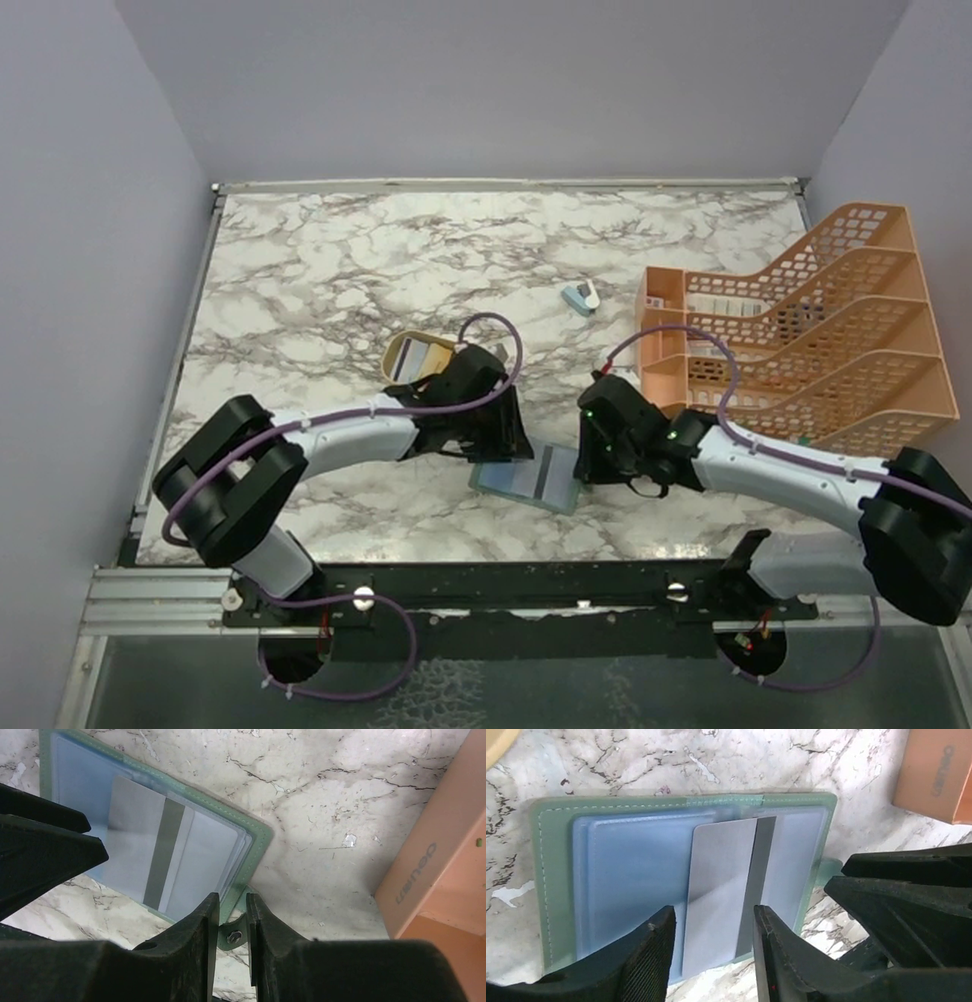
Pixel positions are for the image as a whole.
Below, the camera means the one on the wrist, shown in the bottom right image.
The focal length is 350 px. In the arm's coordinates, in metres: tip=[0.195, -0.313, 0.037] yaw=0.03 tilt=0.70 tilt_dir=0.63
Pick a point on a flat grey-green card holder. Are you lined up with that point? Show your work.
Flat grey-green card holder: at (628, 873)
Where the gripper would land if lowered straight down: (689, 890)
Offset right in the image ~ -0.027 m
Offset up in the image ~ 0.017 m
Image right, in the arm's axes = (cos(yaw), sin(yaw)) = (cos(0.03), sin(0.03)) = (1.000, 0.030)
Image up, in the arm's axes = (-sin(yaw), cos(yaw)) = (-0.030, 1.000)
Move = offset right * image right + offset up * image up = -0.027 * (1.000, 0.030) + 0.017 * (-0.030, 1.000) = (-0.028, 0.016) m
New position = tip + move = (0.195, -0.313) + (-0.028, 0.016) = (0.167, -0.297) m
Length of the move = sqrt((-0.028)**2 + 0.016**2) = 0.032 m
Lined up (within 0.02 m)? 0.032 >= 0.02, so no
